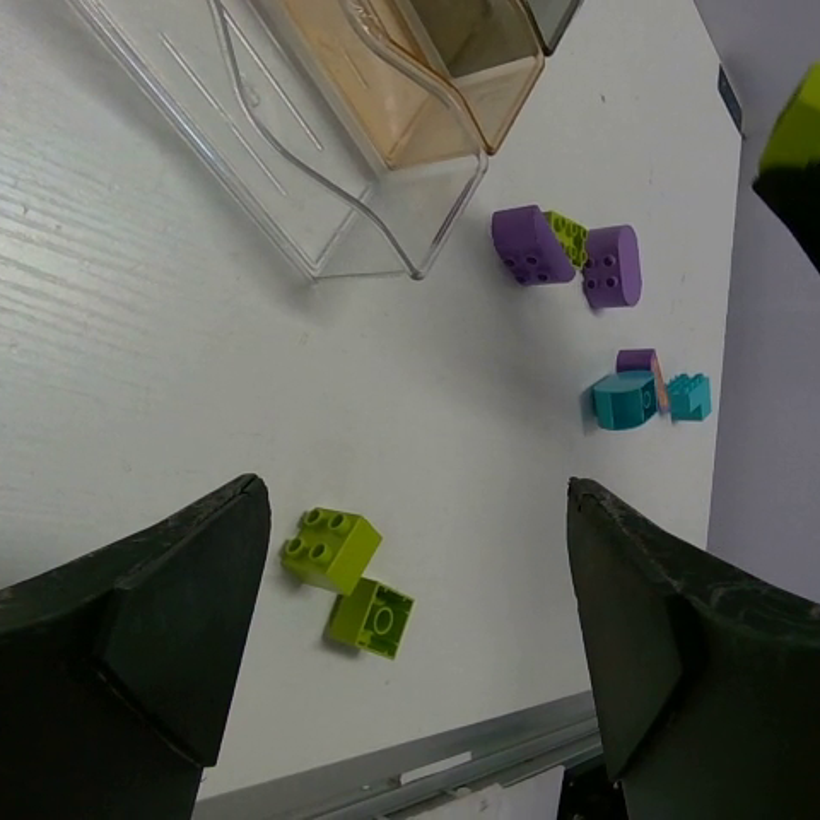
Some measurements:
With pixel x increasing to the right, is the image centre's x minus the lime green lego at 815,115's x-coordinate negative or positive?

Negative

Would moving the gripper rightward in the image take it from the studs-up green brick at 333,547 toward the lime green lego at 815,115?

Yes

